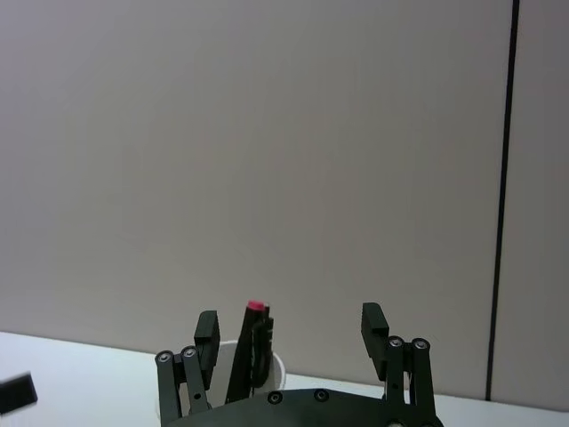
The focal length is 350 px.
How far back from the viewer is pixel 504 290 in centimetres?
29.1

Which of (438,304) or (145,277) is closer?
(438,304)

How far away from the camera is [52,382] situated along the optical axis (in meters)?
0.42

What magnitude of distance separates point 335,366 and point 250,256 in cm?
15.0

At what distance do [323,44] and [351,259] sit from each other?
0.19m

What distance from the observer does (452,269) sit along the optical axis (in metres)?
0.30

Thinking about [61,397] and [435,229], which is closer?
[435,229]

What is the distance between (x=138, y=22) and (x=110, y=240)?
0.24m

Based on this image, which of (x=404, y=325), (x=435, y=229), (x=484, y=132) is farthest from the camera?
(x=404, y=325)

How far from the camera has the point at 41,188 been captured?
424 millimetres

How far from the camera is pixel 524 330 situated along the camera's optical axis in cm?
29.7

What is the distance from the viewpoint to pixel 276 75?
11.43 inches

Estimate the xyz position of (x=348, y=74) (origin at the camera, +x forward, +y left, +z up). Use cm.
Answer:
(27.2, -5.1, 10.9)

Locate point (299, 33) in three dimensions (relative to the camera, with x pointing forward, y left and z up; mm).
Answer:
(273, -13, 142)

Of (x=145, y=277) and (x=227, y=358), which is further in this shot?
(x=145, y=277)

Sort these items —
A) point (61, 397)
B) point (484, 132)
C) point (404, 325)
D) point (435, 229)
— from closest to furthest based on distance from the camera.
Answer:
1. point (484, 132)
2. point (435, 229)
3. point (404, 325)
4. point (61, 397)

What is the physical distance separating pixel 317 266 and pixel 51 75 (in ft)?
1.12

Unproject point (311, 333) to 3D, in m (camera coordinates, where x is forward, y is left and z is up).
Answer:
(0.372, -0.031, -0.127)

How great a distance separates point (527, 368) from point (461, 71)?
262 mm

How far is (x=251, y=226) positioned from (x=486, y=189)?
20.8 cm

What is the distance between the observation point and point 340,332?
360mm

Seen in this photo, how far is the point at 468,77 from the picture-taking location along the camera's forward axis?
0.25 metres

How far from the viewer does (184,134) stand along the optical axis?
0.34m
